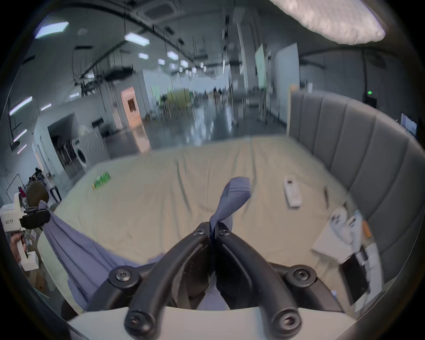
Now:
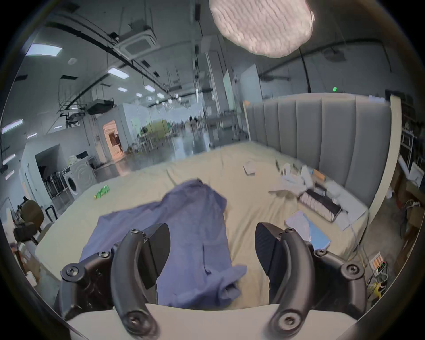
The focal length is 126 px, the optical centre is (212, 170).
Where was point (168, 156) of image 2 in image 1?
[187, 127]
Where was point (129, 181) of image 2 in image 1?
[131, 168]
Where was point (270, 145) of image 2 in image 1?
[315, 154]
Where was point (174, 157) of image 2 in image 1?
[194, 128]
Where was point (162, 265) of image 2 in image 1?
on the gripper
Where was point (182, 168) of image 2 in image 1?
[197, 163]
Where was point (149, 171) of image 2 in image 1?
[157, 157]
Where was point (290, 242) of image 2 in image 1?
on the gripper
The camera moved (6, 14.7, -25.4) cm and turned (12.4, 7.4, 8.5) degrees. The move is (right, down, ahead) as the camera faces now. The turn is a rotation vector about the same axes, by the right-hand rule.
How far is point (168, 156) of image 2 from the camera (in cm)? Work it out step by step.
In image 1: (187, 127)
Lens distortion: small
Corrected for the turn = (187, 127) rotated by (-12.4, -7.4, -8.5) degrees = (167, 160)
Parallax in y = 160 - 156 = 4 px, too small to triangulate
Depth by eye ~ 368.2 cm
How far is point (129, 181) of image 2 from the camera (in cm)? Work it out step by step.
In image 1: (131, 168)
Lens distortion: too large to triangulate
Depth by eye ~ 93.6 cm
